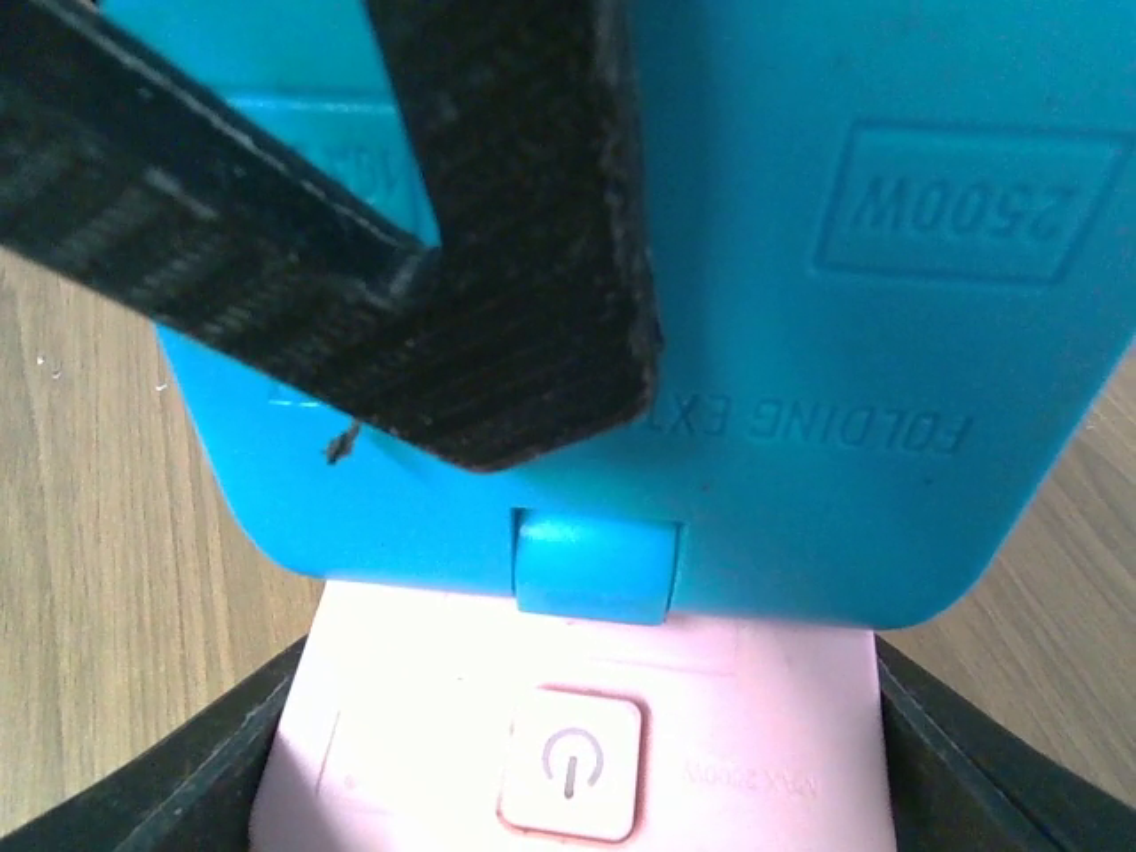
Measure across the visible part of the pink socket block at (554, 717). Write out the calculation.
Real size ≈ 5.6 cm
Edge pixels: (283, 717), (879, 717)
Apparent size = 879 - 283 = 596 px
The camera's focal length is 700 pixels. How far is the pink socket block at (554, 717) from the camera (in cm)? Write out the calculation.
Depth = focal length × real size / apparent size = 700 × 5.6 / 596 = 6.6 cm
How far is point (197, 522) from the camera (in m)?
0.18
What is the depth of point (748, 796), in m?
0.06
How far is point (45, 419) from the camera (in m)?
0.20
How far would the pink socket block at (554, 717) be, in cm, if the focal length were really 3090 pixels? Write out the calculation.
Depth = focal length × real size / apparent size = 3090 × 5.6 / 596 = 29.0 cm
